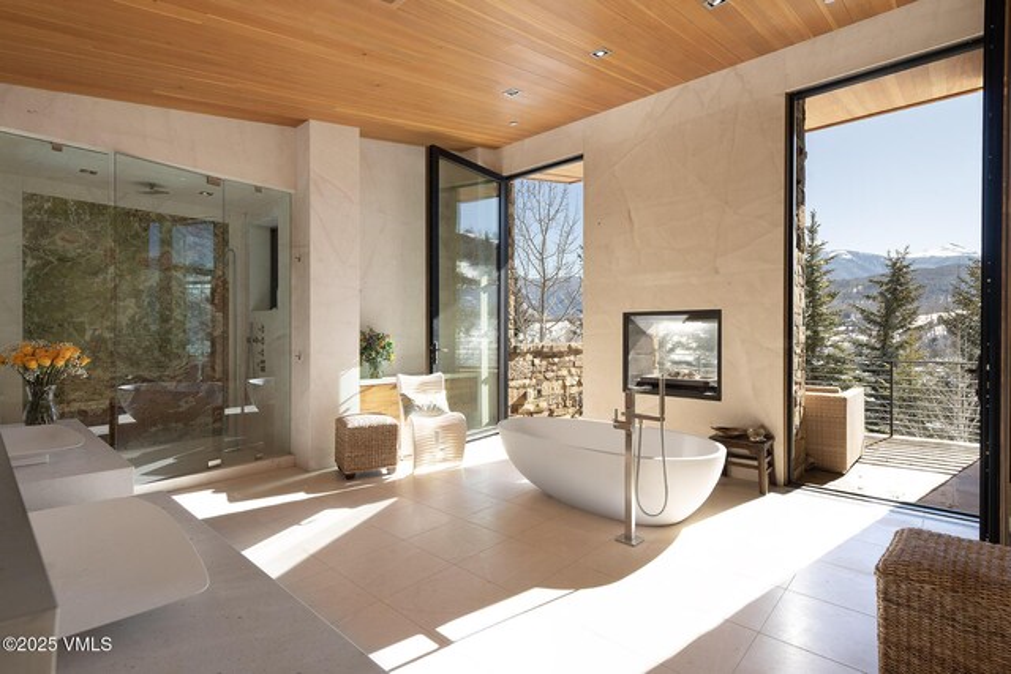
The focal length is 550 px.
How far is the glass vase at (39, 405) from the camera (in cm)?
231.6
